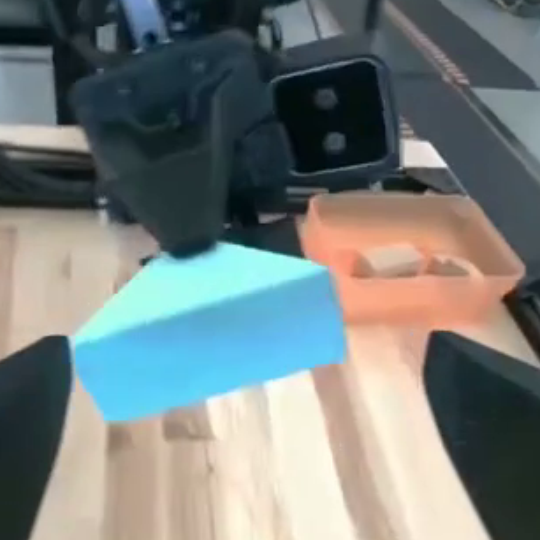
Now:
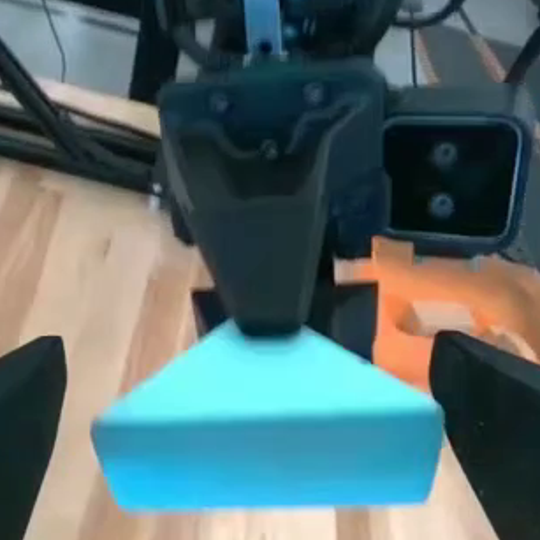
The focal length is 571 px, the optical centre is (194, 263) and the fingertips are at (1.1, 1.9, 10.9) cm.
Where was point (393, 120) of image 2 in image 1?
[278, 77]
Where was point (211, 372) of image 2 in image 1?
[155, 287]
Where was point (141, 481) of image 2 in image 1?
[118, 387]
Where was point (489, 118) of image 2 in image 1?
[353, 60]
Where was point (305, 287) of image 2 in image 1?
[211, 209]
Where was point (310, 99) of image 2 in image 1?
[195, 70]
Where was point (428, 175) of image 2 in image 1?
[318, 119]
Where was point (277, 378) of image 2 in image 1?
[207, 279]
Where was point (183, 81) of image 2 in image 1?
[88, 79]
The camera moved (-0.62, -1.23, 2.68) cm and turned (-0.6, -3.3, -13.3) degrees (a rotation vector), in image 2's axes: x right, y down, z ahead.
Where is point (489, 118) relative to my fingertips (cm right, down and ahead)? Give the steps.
In image 1: (353, 60)
Lens distortion: small
Without the rotation = (353, 60) rotated by (0.6, 3.3, 13.3) degrees = (434, 96)
Parallax in x = 434 - 489 = -55 px
Pixels from centre = 434 - 194 = 240 px
Depth = (focal length * move right - pixels from centre * move ahead) / parallax = (571 * (-0.62) - 240 * 2.68) / (-55) = (-354.02 - 643.2) / (-55) = -997.22 / (-55) = 18.1 cm
Right of the camera = (x - centre x) * depth / focal length = (489 - 194) * 18.1 / 571 = 9.4 cm
Down from the camera = (y - centre y) * depth / focal length = (118 - 263) * 18.1 / 571 = -4.6 cm
Offset = (right, down, depth) - fingertips = (9.4, -4.6, 18.1) - (1.1, 1.9, 10.9) = (8.3, -6.5, 7.2) cm
Would the fingertips close on that exact spot? no
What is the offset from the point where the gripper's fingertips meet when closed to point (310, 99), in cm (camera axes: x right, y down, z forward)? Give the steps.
In image 1: (195, 70)
Lens distortion: small
Without the rotation = (195, 70) rotated by (0.6, 3.3, 13.3) degrees = (273, 72)
Parallax in x = 273 - 310 = -37 px
Pixels from centre = 273 - 194 = 79 px
Depth = (focal length * move right - pixels from centre * move ahead) / parallax = (571 * (-0.62) - 79 * 2.68) / (-37) = (-354.02 - 211.72) / (-37) = -565.74 / (-37) = 15.3 cm
Right of the camera = (x - centre x) * depth / focal length = (310 - 194) * 15.3 / 571 = 3.1 cm
Down from the camera = (y - centre y) * depth / focal length = (99 - 263) * 15.3 / 571 = -4.4 cm
Offset = (right, down, depth) - fingertips = (3.1, -4.4, 15.3) - (1.1, 1.9, 10.9) = (2.0, -6.3, 4.4) cm
Would the fingertips close on that exact spot? no
